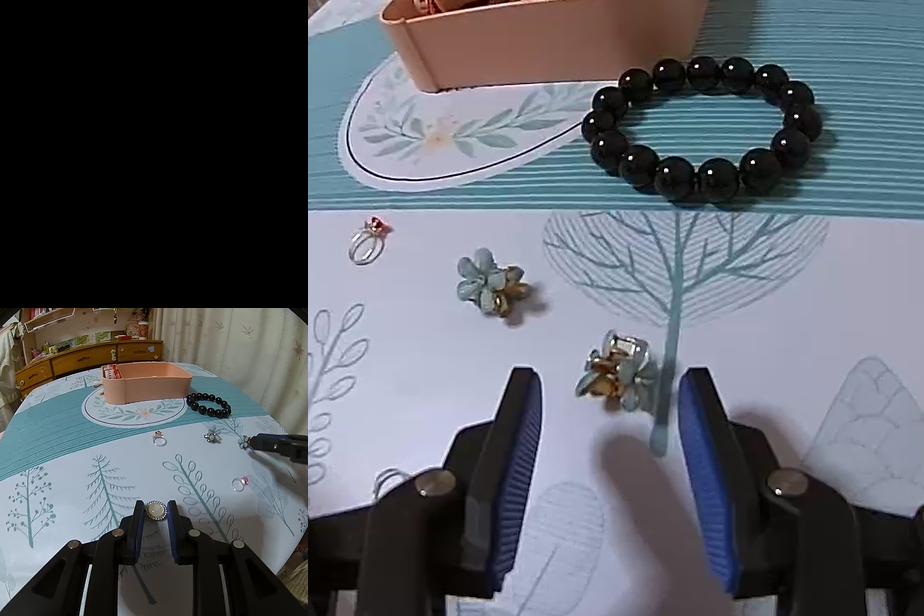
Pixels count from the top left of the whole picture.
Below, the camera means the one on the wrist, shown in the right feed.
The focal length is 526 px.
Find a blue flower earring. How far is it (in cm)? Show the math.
Pixel: (616, 370)
Edges: (612, 404), (633, 335)
Apparent size = √((633 - 612)² + (404 - 335)²) = 72 px
True size ≈ 2.1 cm
Distance from the camera = focal length × true size / apparent size = 526 × 2.1 / 72 = 15.3 cm
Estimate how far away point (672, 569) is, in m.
0.114
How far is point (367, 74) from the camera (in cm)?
32.7
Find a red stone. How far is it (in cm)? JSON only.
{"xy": [371, 241], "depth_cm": 21.5}
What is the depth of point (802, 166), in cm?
18.5
